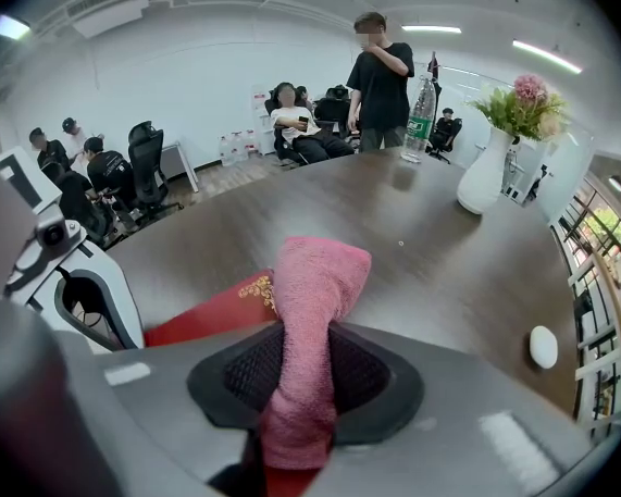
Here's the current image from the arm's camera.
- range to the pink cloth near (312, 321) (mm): 95
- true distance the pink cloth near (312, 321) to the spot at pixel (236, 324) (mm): 63
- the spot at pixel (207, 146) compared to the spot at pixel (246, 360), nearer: spot at pixel (246, 360)
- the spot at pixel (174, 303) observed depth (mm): 167
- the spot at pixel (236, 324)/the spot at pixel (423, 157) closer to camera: spot at pixel (236, 324)
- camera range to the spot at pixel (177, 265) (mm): 207
